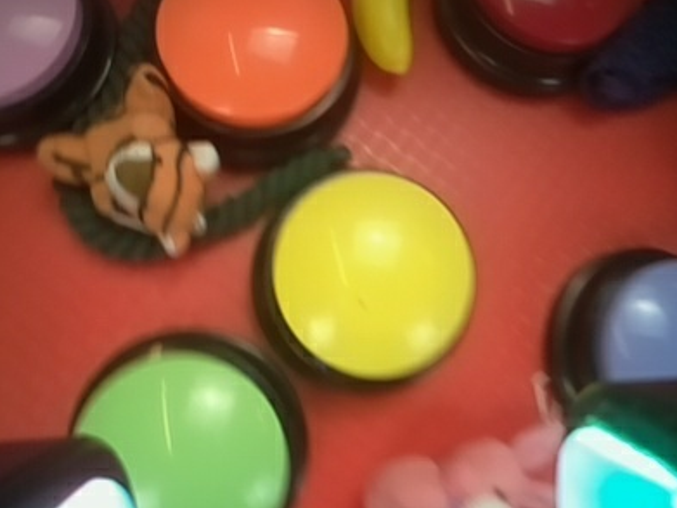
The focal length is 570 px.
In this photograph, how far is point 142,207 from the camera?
7.72 inches

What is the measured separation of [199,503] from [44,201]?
0.129 metres

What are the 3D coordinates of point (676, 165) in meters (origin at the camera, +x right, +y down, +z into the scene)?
(0.153, -0.040, 0.251)

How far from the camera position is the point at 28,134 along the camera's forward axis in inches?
8.62

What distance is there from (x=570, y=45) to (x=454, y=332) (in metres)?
0.126

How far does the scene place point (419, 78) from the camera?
24.5 centimetres

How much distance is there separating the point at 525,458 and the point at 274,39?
18.1cm

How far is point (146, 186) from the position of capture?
192 mm

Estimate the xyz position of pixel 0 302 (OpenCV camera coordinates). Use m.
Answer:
(-0.127, 0.018, 0.214)

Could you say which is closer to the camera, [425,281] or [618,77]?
[425,281]

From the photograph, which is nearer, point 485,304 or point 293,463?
point 293,463

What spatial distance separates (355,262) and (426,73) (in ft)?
0.330

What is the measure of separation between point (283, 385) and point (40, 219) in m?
0.114

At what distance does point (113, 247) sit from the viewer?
0.695 feet

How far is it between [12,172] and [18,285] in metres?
0.045

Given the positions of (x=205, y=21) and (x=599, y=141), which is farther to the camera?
(x=599, y=141)

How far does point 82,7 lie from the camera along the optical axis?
8.46 inches

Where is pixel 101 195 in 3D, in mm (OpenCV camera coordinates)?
(-84, -21, 204)

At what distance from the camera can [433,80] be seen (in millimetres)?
246

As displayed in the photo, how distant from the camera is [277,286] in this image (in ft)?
0.634

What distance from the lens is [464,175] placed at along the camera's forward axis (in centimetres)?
23.9
